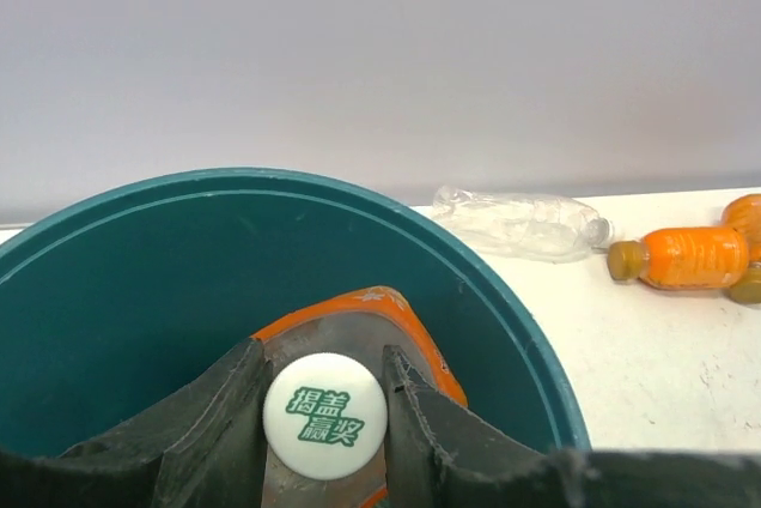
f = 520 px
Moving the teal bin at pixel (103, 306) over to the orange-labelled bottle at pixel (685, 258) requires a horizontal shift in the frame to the right.
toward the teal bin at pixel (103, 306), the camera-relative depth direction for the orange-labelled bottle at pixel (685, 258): closer
